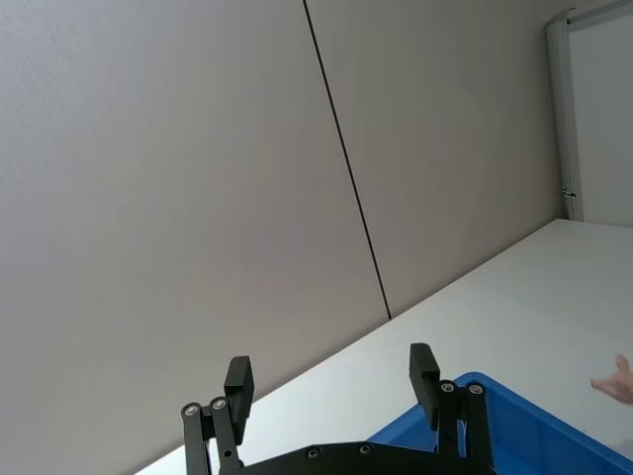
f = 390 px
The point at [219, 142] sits forty-five centimetres from the camera.
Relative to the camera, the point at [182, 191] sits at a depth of forty-four centimetres.
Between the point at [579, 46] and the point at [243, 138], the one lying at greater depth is the point at [579, 46].
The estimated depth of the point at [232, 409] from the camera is fifteen centimetres.
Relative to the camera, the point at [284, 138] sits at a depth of forty-nine centimetres.
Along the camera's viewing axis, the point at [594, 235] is sixty-seven centimetres out.
